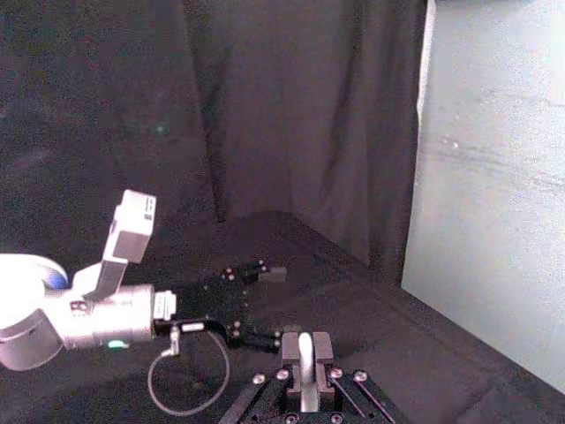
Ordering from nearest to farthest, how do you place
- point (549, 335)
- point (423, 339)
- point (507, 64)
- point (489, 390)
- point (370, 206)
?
1. point (489, 390)
2. point (423, 339)
3. point (507, 64)
4. point (549, 335)
5. point (370, 206)

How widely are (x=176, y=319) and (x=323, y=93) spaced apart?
615 millimetres

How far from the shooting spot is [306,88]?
0.782 m

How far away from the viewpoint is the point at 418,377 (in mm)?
422

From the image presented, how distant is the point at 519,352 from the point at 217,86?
860 millimetres

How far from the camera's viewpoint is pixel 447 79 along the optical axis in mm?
747

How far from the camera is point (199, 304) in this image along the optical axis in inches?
14.54

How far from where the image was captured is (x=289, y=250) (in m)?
0.716

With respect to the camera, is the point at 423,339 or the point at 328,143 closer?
the point at 423,339

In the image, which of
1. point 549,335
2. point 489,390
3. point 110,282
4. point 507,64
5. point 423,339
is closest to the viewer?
point 110,282

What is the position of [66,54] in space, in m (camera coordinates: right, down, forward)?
(-0.374, -0.275, 0.598)

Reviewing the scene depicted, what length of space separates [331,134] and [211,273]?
1.420 feet

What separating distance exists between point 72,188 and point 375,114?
675mm

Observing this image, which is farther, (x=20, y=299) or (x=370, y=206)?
(x=370, y=206)

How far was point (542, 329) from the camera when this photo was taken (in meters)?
0.694

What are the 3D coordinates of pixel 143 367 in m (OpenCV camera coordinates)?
(-0.180, 0.201, 0.447)

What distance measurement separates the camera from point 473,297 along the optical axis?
2.661 ft

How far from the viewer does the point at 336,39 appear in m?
0.744

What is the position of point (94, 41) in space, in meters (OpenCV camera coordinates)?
(-0.330, -0.301, 0.604)

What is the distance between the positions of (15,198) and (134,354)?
0.425m

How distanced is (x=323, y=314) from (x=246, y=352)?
133mm

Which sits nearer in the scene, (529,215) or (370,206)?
(529,215)

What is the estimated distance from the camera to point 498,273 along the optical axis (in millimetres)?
746
